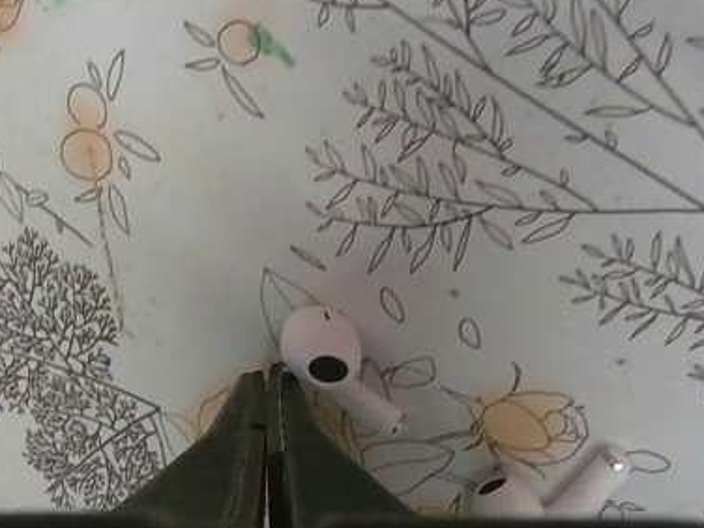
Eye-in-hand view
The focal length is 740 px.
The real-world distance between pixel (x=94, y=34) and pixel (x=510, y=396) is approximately 108 mm.
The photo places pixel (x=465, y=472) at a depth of 150 mm.
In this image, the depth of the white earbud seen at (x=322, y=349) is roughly 145 mm.
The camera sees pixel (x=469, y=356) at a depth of 143 mm.
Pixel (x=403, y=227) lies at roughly 139 mm from the camera.
